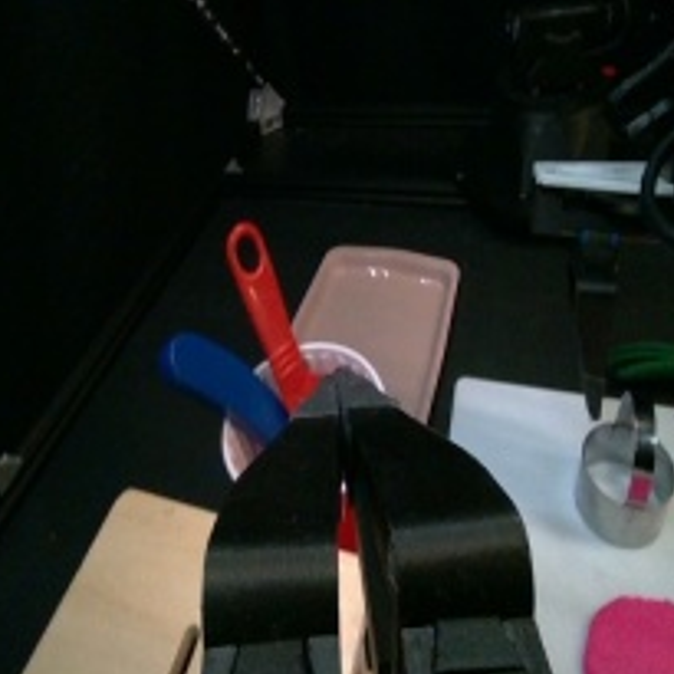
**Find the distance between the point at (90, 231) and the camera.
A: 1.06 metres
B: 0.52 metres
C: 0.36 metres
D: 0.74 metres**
B

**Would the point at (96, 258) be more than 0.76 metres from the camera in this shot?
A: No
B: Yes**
A

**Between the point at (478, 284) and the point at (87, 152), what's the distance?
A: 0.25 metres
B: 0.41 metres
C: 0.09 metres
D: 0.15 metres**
B

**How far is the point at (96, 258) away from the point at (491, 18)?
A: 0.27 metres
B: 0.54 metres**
B

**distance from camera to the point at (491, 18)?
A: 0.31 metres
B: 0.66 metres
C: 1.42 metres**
B

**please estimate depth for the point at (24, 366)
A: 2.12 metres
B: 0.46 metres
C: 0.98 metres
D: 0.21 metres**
B

